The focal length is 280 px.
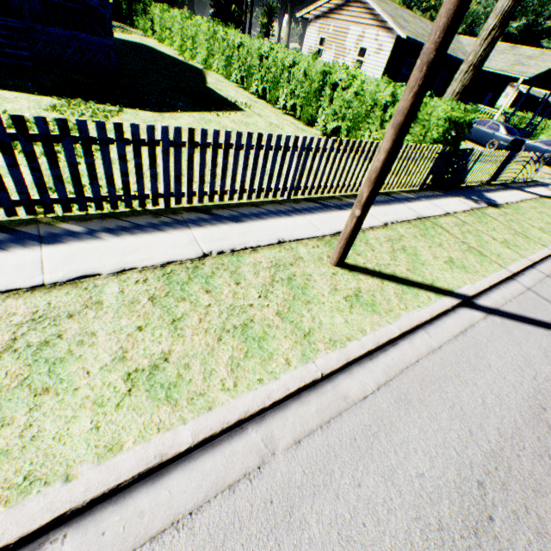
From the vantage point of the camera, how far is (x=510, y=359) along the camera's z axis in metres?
3.75

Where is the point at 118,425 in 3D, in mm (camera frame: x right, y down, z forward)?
(-1185, 1133, 2078)

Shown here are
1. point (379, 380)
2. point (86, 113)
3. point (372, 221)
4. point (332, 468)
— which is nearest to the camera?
point (332, 468)

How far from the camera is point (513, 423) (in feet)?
9.84

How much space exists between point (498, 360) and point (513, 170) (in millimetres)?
12041

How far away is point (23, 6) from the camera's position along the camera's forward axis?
8.99 m

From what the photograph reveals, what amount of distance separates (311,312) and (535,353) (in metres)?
3.41

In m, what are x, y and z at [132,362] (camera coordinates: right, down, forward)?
(-1.28, 0.77, 2.46)

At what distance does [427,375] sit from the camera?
10.6 feet

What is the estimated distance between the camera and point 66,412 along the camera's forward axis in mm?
2066

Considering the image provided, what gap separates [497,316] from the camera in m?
4.44

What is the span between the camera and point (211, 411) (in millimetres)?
2295

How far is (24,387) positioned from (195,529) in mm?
1655

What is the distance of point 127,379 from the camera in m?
2.34

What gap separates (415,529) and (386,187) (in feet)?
25.7

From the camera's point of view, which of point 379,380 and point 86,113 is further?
point 86,113

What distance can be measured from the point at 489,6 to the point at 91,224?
87.8 meters

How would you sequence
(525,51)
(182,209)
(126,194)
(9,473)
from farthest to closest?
(525,51), (182,209), (126,194), (9,473)

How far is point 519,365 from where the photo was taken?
3.70 m

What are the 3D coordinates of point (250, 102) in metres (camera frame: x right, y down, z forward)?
(-1.20, -8.16, 13.02)

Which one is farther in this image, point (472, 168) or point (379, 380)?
point (472, 168)

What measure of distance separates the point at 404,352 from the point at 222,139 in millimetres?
7488

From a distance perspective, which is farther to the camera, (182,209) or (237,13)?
(237,13)
